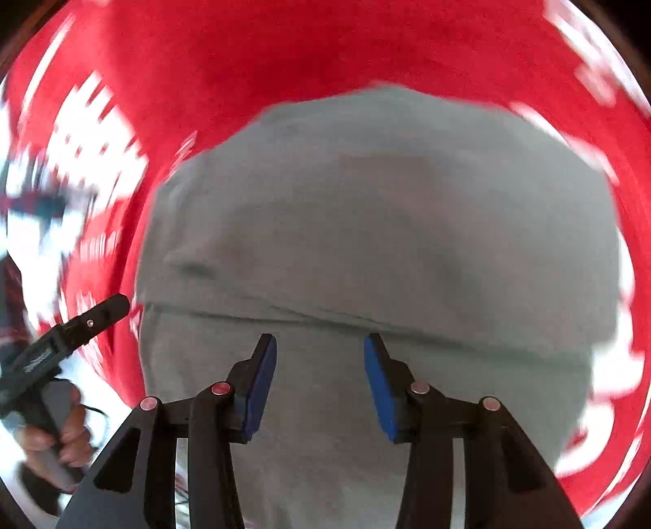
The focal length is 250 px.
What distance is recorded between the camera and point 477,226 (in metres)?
0.122

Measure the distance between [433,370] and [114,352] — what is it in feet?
1.305

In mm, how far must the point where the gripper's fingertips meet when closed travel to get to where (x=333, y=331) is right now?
16

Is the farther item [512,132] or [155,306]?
[155,306]

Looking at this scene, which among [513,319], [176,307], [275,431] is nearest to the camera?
[513,319]

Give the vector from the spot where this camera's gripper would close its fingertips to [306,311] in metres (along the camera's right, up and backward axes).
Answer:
(-0.009, 0.016, -0.020)

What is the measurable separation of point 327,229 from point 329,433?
12.9 cm

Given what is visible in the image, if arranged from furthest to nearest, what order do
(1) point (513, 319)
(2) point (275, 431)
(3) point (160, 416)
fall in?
(2) point (275, 431) > (1) point (513, 319) > (3) point (160, 416)

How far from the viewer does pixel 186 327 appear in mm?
189

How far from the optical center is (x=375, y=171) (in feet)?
0.495

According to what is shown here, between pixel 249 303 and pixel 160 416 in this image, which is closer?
pixel 160 416

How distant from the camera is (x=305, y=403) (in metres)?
0.145

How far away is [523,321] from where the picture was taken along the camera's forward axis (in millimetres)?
107

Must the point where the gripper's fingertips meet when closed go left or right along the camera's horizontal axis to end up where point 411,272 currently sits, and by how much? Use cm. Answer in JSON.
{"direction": "right", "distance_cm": 4.9}

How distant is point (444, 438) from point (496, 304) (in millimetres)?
94

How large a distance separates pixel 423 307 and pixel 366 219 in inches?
2.43

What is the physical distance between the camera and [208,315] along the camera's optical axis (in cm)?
18.0

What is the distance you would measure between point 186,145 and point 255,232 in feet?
0.697

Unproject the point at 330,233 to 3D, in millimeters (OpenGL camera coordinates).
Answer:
(7, 27, -154)

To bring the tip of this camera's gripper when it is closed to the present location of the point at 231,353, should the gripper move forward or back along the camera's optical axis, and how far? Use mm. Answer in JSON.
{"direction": "forward", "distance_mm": 39}

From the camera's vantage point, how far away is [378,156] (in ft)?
0.500

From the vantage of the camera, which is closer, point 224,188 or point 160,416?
point 160,416

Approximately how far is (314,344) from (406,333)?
5.5 centimetres

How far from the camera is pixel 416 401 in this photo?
0.069 m

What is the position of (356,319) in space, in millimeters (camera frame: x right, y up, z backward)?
(20, -24, -138)

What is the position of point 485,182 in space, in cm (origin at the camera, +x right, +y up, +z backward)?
(10.2, 5.9, -12.2)

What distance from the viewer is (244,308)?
16.5 centimetres
